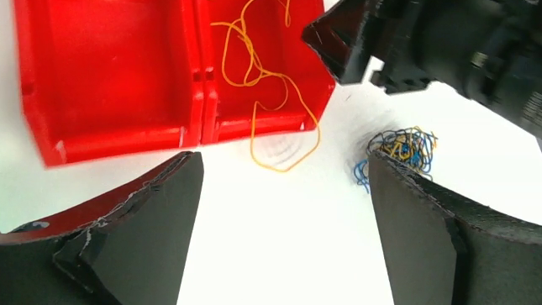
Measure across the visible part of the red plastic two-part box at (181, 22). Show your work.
True size: about 24.5 cm
Edges: (17, 39), (322, 9)
Size in pixels = sqrt((322 - 17)^2 + (39 - 9)^2) = 306 px
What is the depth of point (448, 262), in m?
0.074
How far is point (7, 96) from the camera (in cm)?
30.2
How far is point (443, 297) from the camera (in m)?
0.076
